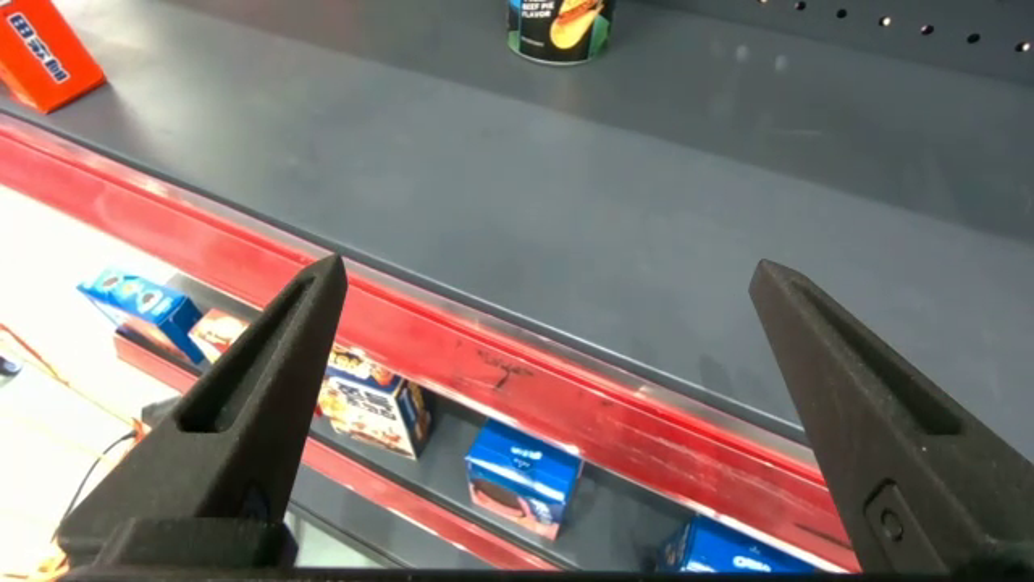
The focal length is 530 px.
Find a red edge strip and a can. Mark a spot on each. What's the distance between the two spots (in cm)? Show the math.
Red edge strip: at (687, 459), depth ≈ 22.1 cm
Can: at (558, 26), depth ≈ 33.6 cm
Gap in the image plane ≈ 24.4 cm
Depth gap = 33.6 − 22.1 = 11.5 cm
Straight-line distance = √(gap in the image plane² + depth gap²) = √(24.4² + 11.5²) = 27.0 cm
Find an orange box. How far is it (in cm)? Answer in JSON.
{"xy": [52, 71], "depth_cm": 30.0}
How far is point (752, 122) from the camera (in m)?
0.32
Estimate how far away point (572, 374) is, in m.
0.23
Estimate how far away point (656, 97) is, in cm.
33.5
